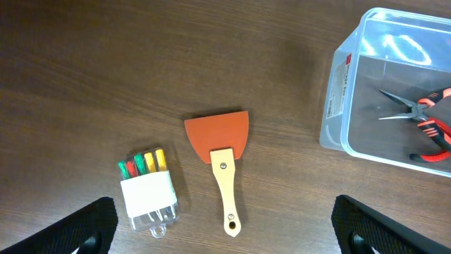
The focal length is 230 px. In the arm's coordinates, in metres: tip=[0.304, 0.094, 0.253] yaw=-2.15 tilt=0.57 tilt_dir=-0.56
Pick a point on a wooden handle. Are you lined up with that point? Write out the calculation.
Wooden handle: pixel (223, 161)
Spot straight below the gripper: (227, 168)
Gap right in the picture ≈ -0.006 m
Gap up in the picture ≈ 0.011 m
Picture right, in the arm's axes = (cos(yaw), sin(yaw)) = (cos(-2.15), sin(-2.15)) = (-0.547, -0.837)
Picture up, in the arm's axes = (-sin(yaw), cos(yaw)) = (0.837, -0.547)
Move = gap right · picture right + gap up · picture up = -0.006 · (-0.547, -0.837) + 0.011 · (0.837, -0.547) = (0.012, -0.001) m
Goal = tip + move = (0.304, 0.094) + (0.012, -0.001) = (0.316, 0.093) m
Length of the move = √(0.012² + (-0.001)²) = 0.012 m
Lined up (within 0.02 m)? 0.012 < 0.02, so yes
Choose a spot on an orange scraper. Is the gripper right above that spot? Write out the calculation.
Orange scraper: pixel (218, 131)
Spot straight below the gripper: (227, 168)
Gap right in the picture ≈ -0.013 m
Gap up in the picture ≈ 0.055 m
Picture right, in the arm's axes = (cos(yaw), sin(yaw)) = (cos(-2.15), sin(-2.15)) = (-0.547, -0.837)
Picture up, in the arm's axes = (-sin(yaw), cos(yaw)) = (0.837, -0.547)
Move = gap right · picture right + gap up · picture up = -0.013 · (-0.547, -0.837) + 0.055 · (0.837, -0.547) = (0.053, -0.019) m
Goal = tip + move = (0.304, 0.094) + (0.053, -0.019) = (0.357, 0.075) m
Length of the move = √(0.053² + (-0.019)²) = 0.056 m
Lined up (within 0.02 m)? 0.056 ≥ 0.02, so no
